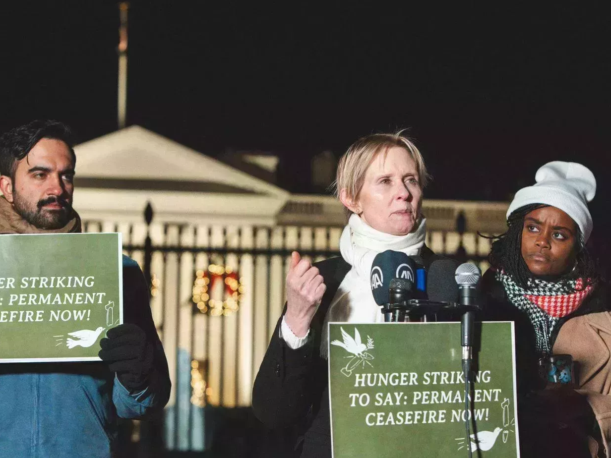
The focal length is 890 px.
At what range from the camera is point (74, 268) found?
316cm

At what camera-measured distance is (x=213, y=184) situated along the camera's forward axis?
24752 mm

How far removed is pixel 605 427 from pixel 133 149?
75.2 feet

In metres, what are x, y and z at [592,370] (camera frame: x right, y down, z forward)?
(1.14, 0.56, 3.58)

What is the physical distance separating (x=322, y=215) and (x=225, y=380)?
5108 millimetres

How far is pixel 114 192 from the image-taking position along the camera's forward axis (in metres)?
24.1

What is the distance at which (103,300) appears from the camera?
3150 millimetres

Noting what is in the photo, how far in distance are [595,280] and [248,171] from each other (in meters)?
22.2

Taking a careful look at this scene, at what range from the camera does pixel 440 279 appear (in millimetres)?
2842

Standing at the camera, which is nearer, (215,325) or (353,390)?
(353,390)

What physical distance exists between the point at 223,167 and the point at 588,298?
69.4 ft

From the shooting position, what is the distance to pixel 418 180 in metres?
3.23

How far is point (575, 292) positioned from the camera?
3.70m

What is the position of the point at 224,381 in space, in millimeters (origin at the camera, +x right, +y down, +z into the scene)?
(-1990, 3764, 22047)

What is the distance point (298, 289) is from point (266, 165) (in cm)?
2359

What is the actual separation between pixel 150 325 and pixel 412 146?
1202 millimetres

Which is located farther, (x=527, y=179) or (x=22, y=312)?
(x=527, y=179)

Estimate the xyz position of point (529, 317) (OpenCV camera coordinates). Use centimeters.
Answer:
(91, 36, 365)

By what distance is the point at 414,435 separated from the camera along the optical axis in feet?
9.06

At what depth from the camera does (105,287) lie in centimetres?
317

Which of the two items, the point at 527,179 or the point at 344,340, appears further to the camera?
the point at 527,179

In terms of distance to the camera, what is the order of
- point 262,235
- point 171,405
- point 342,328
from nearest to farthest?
point 342,328 → point 171,405 → point 262,235

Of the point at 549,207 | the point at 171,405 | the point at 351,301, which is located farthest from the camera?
the point at 171,405
